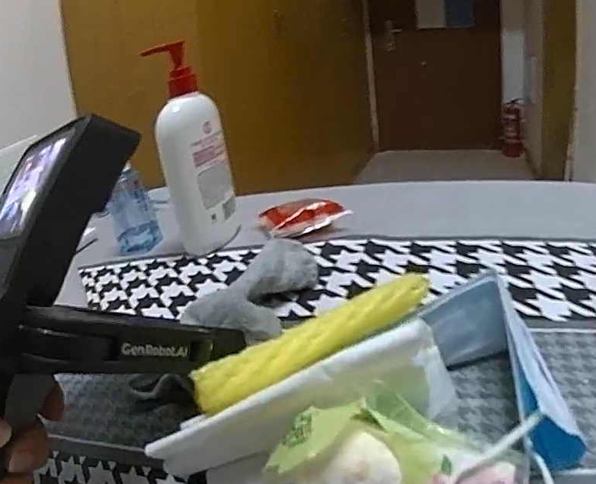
From where the picture was taken, the spot at pixel 297,262 is about 33.7 cm away.
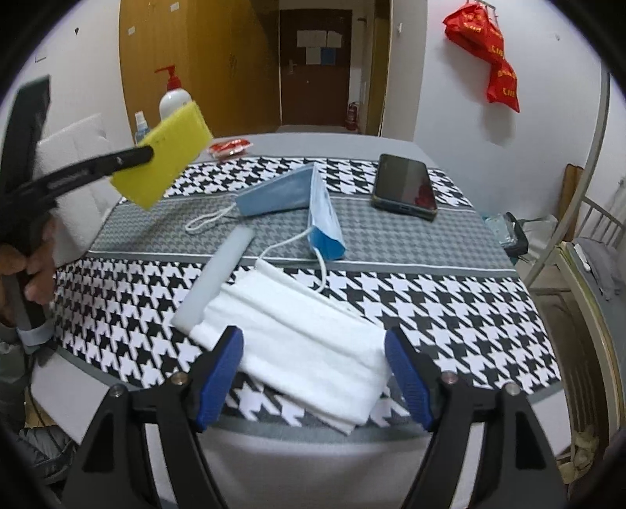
From where the picture was taken, the spot at pixel 140,196 is about 18.8 cm away.
